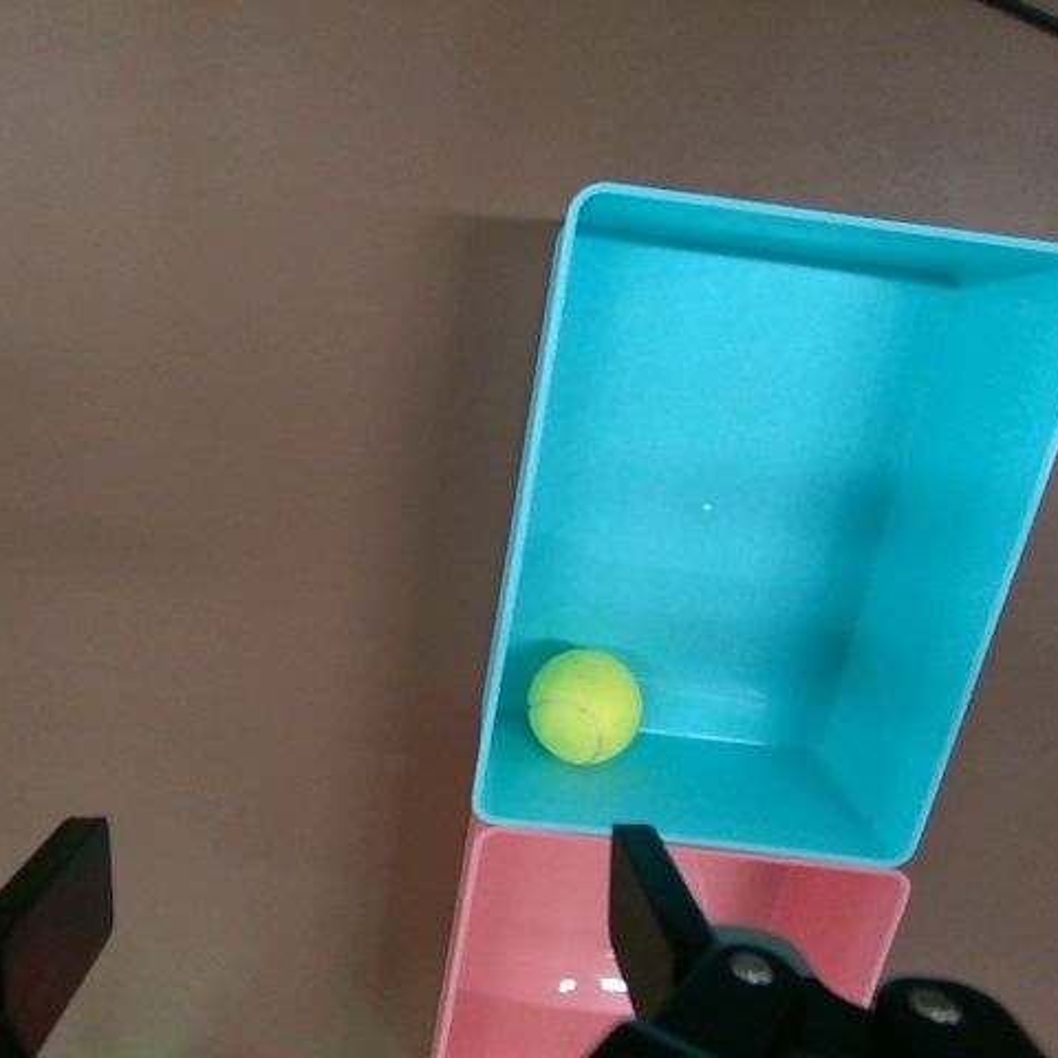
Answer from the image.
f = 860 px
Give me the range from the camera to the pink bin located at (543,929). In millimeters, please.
Approximately 582 millimeters.

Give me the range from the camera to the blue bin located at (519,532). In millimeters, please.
Approximately 414 millimeters.

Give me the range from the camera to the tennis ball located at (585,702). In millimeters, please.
Approximately 478 millimeters.

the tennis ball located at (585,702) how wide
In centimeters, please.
Approximately 6.4 centimeters.

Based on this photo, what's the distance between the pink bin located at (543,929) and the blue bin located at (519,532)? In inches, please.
Approximately 12.7 inches.

